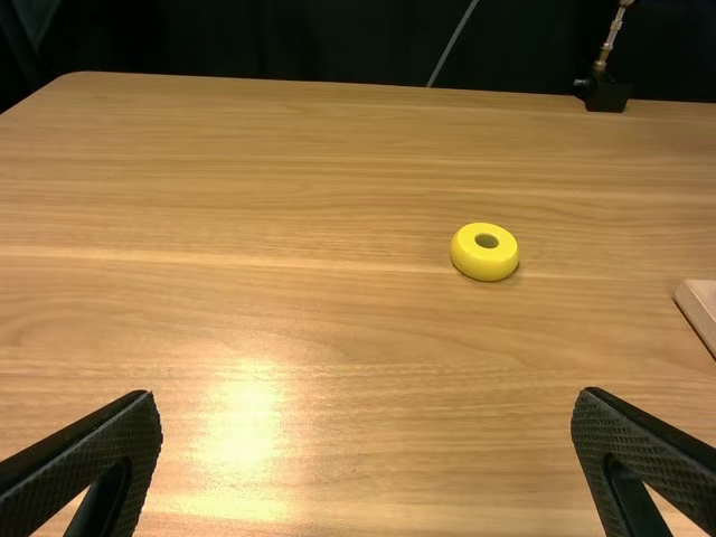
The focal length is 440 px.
1. Estimate the distance that separates the surface at <38, 131> and the surface at <431, 40>. (Unit: centimeters) Reply in plain English.
The actual distance between the surface at <38, 131> and the surface at <431, 40> is close to 51.6cm.
2. Estimate the camera's range to the surface at <431, 40>. (Unit: centimeters) Reply in plain English.
The surface at <431, 40> appears at a camera distance of 64.2cm.
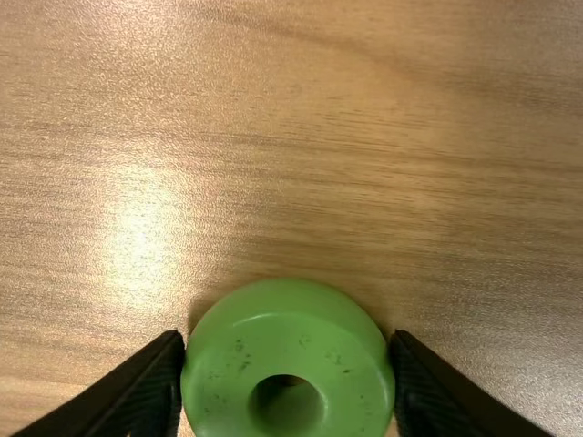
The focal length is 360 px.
3. Estimate the distance that separates the surface at <541, 232> and the surface at <147, 284>. (Unit: centimeters) Reply in plain English.
The actual distance between the surface at <541, 232> and the surface at <147, 284> is close to 10.7cm.
4. Estimate the camera's range to the surface at <147, 284>. (Unit: centimeters) Reply in plain English.
The surface at <147, 284> appears at a camera distance of 10.0cm.
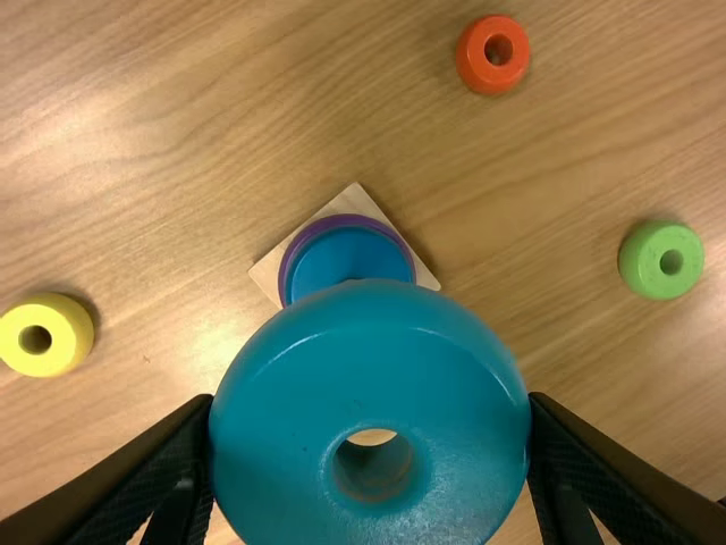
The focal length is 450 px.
5. Estimate the distance that separates the surface at <267, 44> and the surface at <297, 63>. (Unit: centimeters) Reply in plain English.
The actual distance between the surface at <267, 44> and the surface at <297, 63> is close to 2.0cm.
6. Estimate the camera's range to the surface at <15, 231>. (Unit: centimeters) Reply in plain English.
The surface at <15, 231> appears at a camera distance of 25.6cm.
